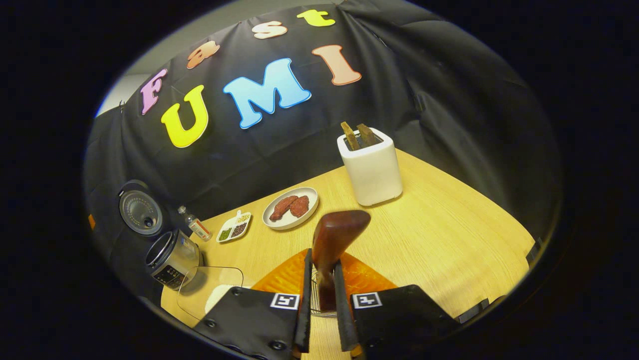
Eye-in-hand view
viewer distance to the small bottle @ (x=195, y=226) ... 48.6 cm
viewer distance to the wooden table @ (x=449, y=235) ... 20.1 cm
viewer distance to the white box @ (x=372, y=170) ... 31.5 cm
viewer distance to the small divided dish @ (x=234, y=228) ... 51.8 cm
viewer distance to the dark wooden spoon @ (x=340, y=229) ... 8.2 cm
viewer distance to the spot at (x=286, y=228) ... 42.0 cm
